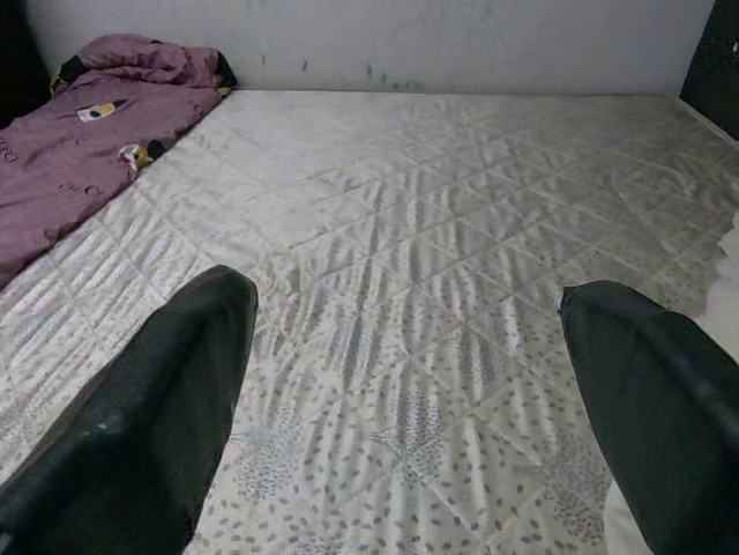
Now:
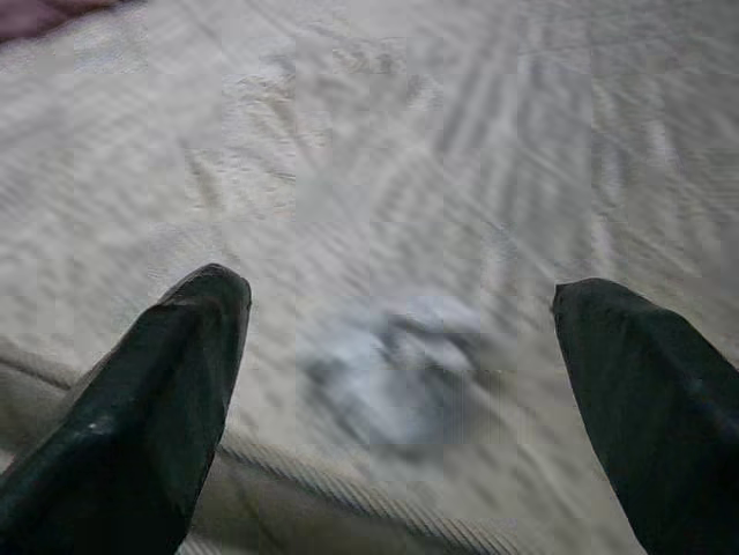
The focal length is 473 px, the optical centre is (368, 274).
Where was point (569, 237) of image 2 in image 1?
[451, 452]
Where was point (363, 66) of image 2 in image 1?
[275, 284]
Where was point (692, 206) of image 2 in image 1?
[537, 394]
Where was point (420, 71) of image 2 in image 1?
[325, 281]
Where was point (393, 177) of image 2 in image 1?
[313, 417]
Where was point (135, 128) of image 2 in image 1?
hidden
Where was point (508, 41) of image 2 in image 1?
[391, 227]
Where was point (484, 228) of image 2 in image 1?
[387, 459]
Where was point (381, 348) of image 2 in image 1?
out of view
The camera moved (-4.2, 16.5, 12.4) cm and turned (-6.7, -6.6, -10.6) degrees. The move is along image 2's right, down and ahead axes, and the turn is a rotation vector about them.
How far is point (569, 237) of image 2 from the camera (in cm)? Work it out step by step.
In image 1: (451, 452)
Lens distortion: small
With the camera's turn undone = (451, 452) rotated by (6.7, 6.6, 10.6) degrees = (475, 412)
Disparity in y = 412 - 237 = 175 px
Pixels from centre = 412 - 274 = 138 px
Depth = (focal length · move down - pixels from centre · move ahead) / disparity = (473 · 16.5 - 138 · 12.4) / 175 = (7804.5 - 1711.2) / 175 = 6093.3 / 175 = 34.8 cm
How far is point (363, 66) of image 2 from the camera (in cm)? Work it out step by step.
In image 1: (275, 284)
Lens distortion: small
With the camera's turn undone = (275, 284) rotated by (6.7, 6.6, 10.6) degrees = (335, 217)
Disparity in y = 217 - 66 = 151 px
Pixels from centre = 217 - 274 = -57 px
Depth = (focal length · move down - pixels from centre · move ahead) / disparity = (473 · 16.5 - (-57) · 12.4) / 151 = (7804.5 - (-706.8)) / 151 = 8511.3 / 151 = 56.4 cm
